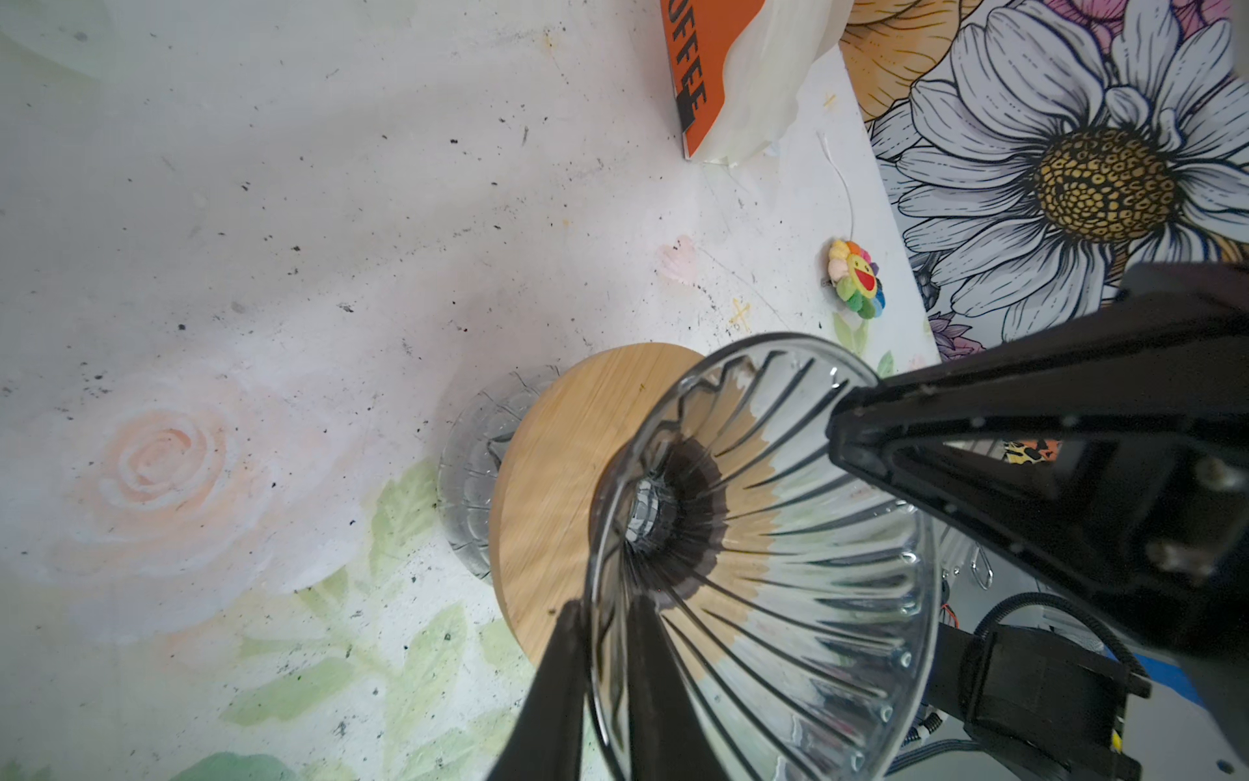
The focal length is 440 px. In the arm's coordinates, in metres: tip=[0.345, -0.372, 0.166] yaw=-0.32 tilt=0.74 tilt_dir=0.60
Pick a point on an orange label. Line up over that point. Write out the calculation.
Orange label: pixel (696, 39)
Spot straight below the gripper: (533, 568)
Error right in the picture ~ 0.131 m
Error up in the picture ~ 0.272 m
Picture right, in the arm's axes = (cos(yaw), sin(yaw)) = (cos(-0.32), sin(-0.32)) = (0.949, -0.315)
Picture up, in the arm's axes = (-sin(yaw), cos(yaw)) = (0.315, 0.949)
Move = error right * picture right + error up * picture up = 0.131 * (0.949, -0.315) + 0.272 * (0.315, 0.949) = (0.210, 0.217) m
Goal = tip + move = (0.345, -0.372) + (0.210, 0.217) = (0.555, -0.155) m
Length of the move = sqrt(0.210**2 + 0.217**2) = 0.302 m
Lined up already (within 0.02 m)? 0.302 >= 0.02, so no
